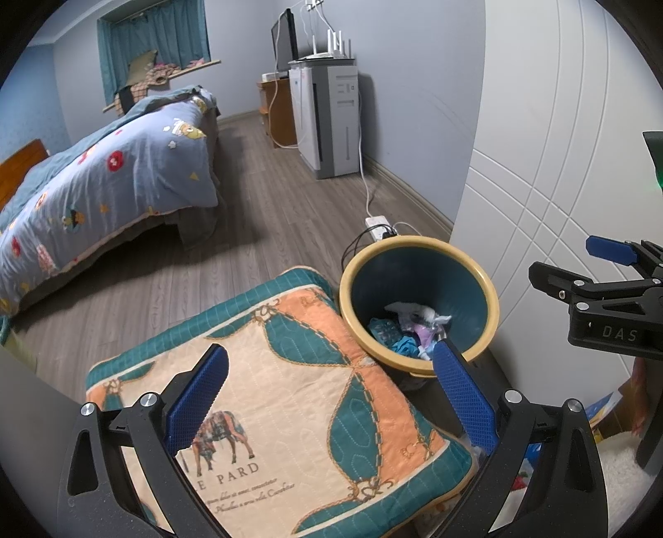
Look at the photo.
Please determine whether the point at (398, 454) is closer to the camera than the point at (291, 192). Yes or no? Yes.
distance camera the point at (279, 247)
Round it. 87 cm or so.
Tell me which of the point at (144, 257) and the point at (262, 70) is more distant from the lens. The point at (262, 70) is the more distant one.
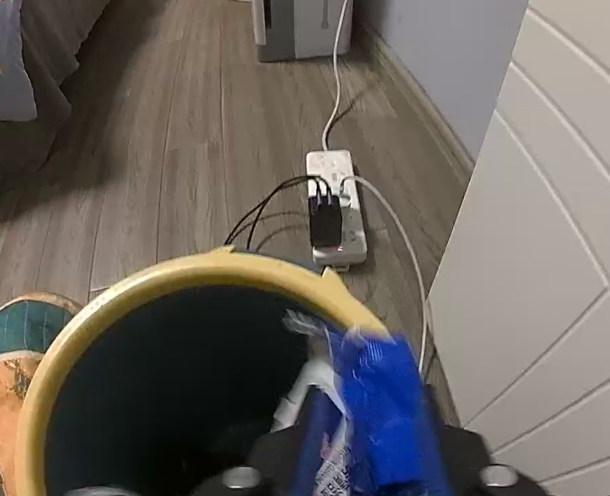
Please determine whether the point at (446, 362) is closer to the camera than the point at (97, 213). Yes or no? Yes.
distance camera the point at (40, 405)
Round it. 22 cm or so.
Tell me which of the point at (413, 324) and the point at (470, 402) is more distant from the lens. The point at (413, 324) is the more distant one.
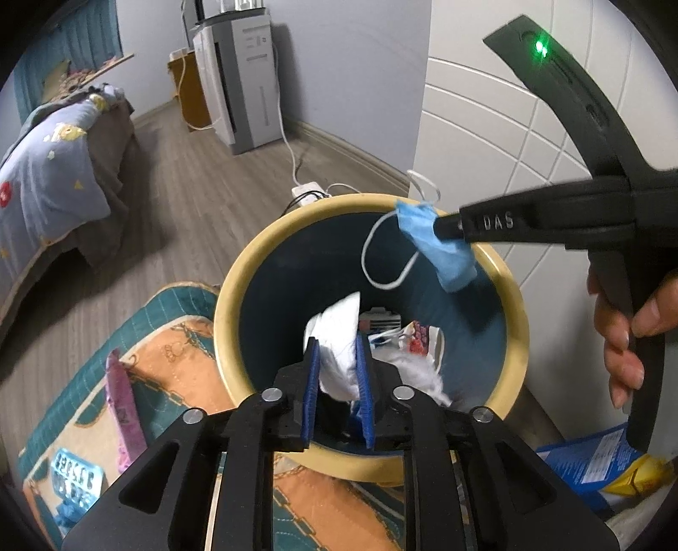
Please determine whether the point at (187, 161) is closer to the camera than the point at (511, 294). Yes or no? No.
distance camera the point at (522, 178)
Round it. 24 cm or so.
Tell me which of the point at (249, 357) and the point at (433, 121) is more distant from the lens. The point at (433, 121) is the more distant one.
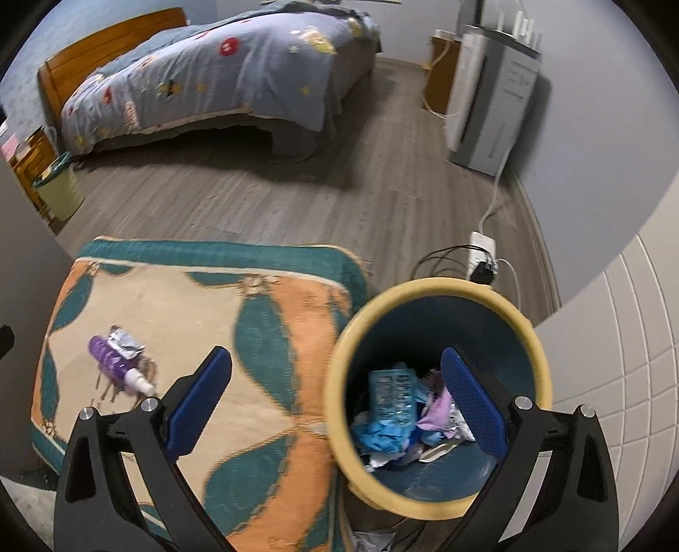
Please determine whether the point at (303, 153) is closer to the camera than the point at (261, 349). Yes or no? No.
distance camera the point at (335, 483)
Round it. 20 cm or so.
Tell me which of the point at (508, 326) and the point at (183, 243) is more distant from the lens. The point at (183, 243) is the more distant one.
